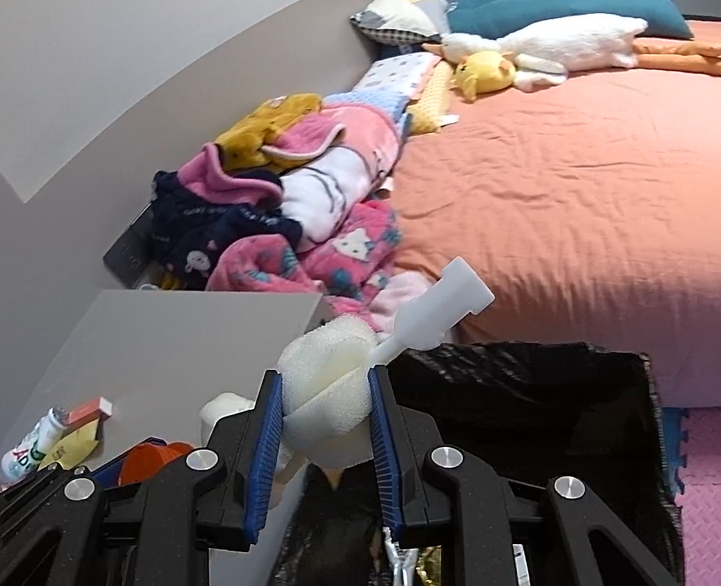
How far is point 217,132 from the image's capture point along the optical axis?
2.863ft

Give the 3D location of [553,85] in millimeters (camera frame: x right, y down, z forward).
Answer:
(620, -638, 1057)

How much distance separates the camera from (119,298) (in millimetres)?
578

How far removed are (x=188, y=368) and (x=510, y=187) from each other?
29.08 inches

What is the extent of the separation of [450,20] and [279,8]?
78.8cm

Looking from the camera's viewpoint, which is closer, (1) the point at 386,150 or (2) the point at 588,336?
(2) the point at 588,336

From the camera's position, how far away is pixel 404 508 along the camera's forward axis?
6.8cm

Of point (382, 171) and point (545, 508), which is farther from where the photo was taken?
point (382, 171)

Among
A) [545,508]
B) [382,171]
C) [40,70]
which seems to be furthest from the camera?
[382,171]

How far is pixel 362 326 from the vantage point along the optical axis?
0.133 meters

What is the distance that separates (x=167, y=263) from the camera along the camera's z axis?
2.234ft

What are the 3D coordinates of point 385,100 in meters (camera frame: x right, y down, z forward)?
(0.081, -0.562, 1.100)

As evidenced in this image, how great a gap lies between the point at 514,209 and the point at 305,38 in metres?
0.916

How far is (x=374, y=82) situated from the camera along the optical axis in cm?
131.8

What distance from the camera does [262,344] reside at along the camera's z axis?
1.257 feet

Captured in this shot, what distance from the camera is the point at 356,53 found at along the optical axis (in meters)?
1.453

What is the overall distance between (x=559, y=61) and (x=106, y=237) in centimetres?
136.1
